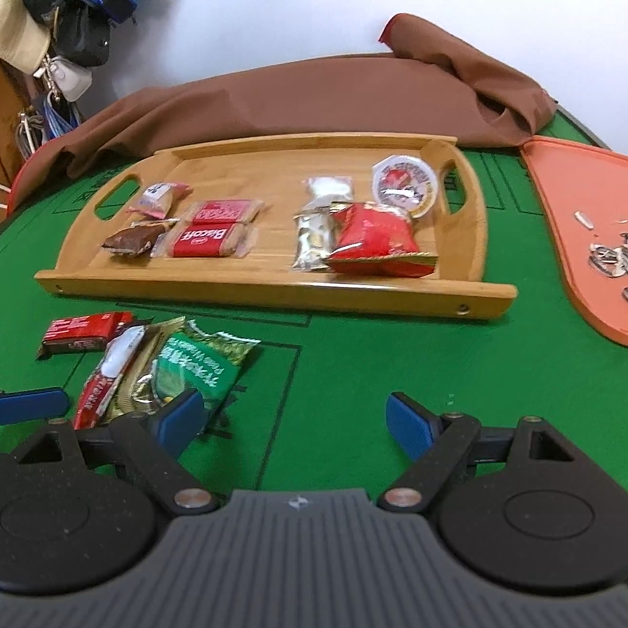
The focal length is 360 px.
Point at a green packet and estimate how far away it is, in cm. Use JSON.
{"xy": [200, 361], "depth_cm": 18.9}
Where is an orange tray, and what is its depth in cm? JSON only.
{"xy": [563, 164], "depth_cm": 33.2}
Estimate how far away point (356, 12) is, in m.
0.660
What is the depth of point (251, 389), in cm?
19.6
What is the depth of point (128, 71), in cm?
89.2
